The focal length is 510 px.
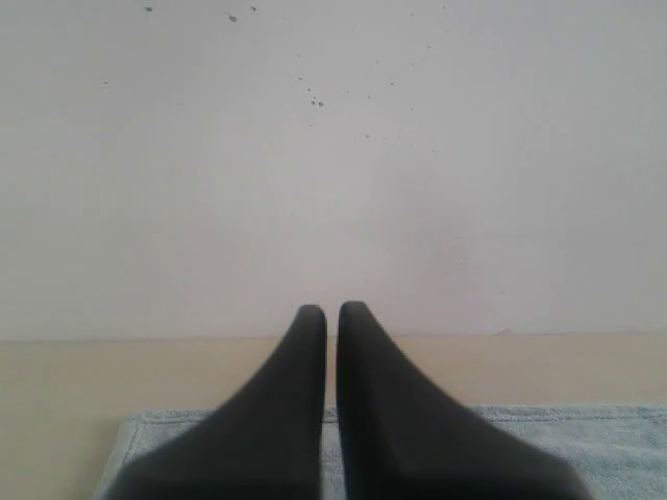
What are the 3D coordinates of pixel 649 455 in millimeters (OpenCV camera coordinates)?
(313, 225, 508)

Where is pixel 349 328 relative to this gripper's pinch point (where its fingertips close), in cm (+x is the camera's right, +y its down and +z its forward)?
(0.2, -1.2, -1.8)

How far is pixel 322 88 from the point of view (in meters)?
0.640

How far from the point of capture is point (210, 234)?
2.254ft

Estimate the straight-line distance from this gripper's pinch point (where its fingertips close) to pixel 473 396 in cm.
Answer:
53.8

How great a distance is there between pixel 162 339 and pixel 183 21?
0.422 m

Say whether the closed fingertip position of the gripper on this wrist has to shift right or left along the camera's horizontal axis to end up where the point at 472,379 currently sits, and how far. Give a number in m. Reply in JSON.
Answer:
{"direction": "right", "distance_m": 0.174}

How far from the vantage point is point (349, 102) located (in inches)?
25.52

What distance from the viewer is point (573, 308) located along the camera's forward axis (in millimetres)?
777

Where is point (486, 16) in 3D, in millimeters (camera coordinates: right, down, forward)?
(189, -257, 631)

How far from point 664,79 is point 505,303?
0.364 meters

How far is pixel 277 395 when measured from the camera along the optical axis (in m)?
0.075

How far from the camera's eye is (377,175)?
0.682 metres

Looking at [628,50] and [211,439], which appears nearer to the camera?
[211,439]

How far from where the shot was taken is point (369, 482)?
69mm

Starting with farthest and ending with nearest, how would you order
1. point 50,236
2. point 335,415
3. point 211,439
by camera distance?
point 50,236, point 335,415, point 211,439

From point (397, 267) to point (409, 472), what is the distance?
2.238 ft

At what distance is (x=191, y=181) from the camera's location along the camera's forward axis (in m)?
0.662

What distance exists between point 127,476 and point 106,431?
0.541m

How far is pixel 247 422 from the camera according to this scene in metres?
0.066

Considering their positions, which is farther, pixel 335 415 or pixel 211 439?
pixel 335 415

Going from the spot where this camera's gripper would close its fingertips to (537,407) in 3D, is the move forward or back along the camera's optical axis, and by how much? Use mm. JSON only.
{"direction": "forward", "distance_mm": 466}

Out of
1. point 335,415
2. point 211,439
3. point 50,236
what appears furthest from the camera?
point 50,236

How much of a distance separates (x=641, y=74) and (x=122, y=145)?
26.31 inches

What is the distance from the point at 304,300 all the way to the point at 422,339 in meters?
0.184

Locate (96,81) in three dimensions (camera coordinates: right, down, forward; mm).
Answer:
(-278, -172, 613)
